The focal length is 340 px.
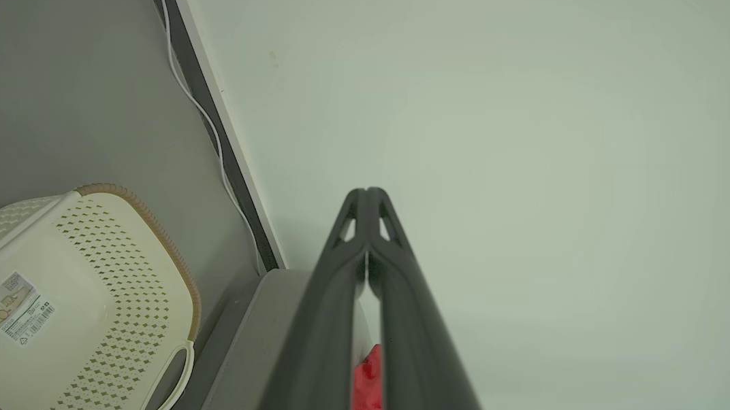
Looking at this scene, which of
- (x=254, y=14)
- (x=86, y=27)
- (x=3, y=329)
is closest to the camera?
(x=3, y=329)

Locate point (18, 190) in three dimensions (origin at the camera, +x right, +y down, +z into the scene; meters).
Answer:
(-0.393, -0.015, 0.346)

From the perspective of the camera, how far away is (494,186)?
681mm

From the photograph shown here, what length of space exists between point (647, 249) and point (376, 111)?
659 millimetres

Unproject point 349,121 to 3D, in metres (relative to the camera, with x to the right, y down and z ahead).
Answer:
(-0.029, -0.161, 0.630)

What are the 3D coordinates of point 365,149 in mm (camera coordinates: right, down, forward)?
(1, -113, 667)

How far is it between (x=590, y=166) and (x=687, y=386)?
856 millimetres

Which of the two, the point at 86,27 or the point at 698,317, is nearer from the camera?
the point at 86,27

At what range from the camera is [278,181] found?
75.7 centimetres

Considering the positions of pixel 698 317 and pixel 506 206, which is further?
pixel 698 317

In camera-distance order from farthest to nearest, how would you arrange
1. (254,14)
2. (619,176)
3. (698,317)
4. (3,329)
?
(698,317) > (619,176) > (254,14) > (3,329)

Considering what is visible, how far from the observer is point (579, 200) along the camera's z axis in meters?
0.67

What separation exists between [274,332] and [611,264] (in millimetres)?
749

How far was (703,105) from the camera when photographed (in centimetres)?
51.1

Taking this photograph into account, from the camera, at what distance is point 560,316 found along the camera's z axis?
0.91 meters

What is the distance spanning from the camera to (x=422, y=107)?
0.59 m

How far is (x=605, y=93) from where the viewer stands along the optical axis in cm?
52.4

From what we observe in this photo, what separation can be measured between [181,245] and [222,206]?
13.9cm

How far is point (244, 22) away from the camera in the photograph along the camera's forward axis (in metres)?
0.53

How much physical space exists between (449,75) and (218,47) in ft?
1.34

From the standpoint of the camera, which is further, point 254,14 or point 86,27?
point 254,14

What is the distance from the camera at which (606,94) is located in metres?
0.52

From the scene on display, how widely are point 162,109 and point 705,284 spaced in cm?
120.9
